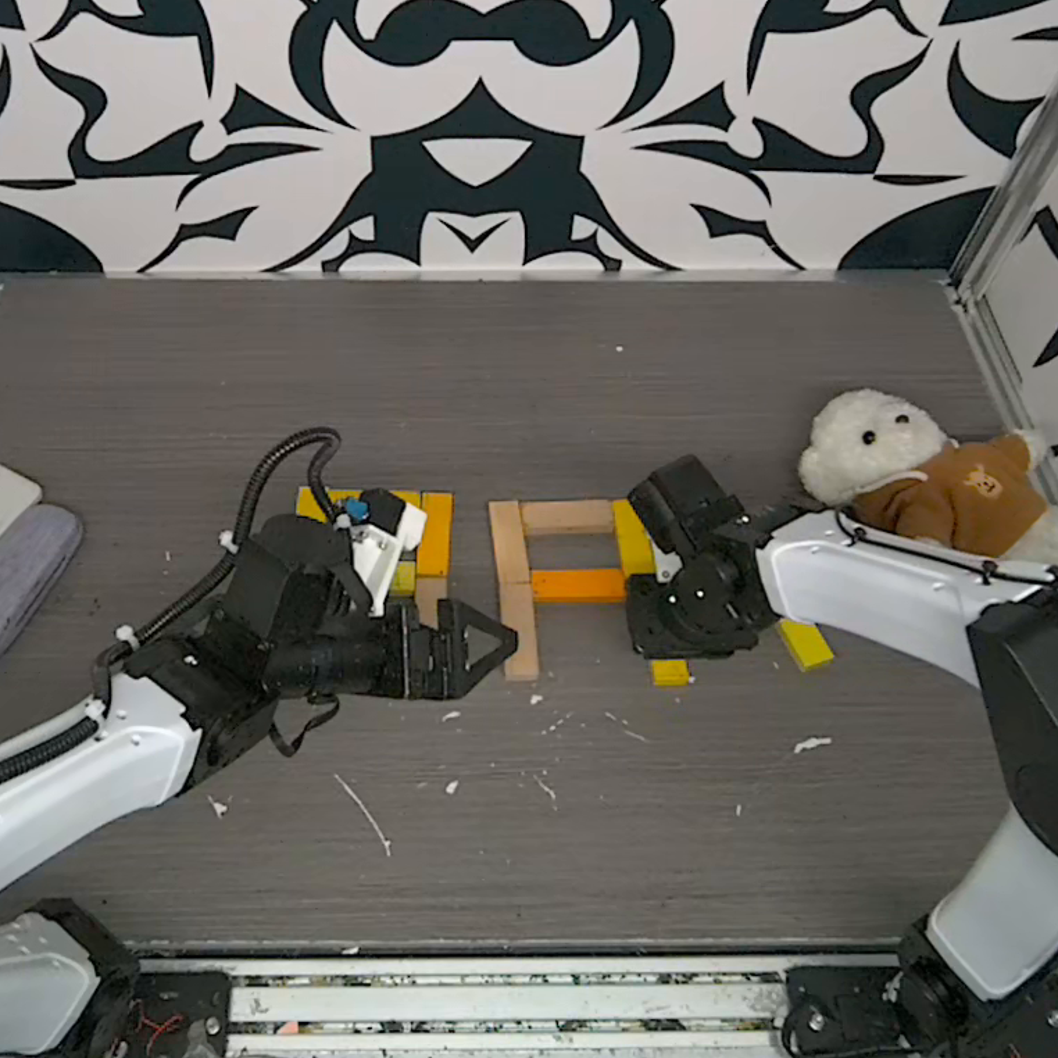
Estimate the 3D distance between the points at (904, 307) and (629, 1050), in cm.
85.5
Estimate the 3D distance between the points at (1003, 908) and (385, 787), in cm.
45.6
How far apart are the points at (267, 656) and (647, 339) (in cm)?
70.5
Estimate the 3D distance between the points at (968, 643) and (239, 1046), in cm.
58.1
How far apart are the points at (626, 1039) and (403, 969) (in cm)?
16.8
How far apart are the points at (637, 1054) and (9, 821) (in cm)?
51.0
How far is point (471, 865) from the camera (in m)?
0.83
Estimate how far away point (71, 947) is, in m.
0.65
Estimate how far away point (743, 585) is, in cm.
69.8
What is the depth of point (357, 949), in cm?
80.8
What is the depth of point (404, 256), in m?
1.26
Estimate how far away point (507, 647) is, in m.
0.76
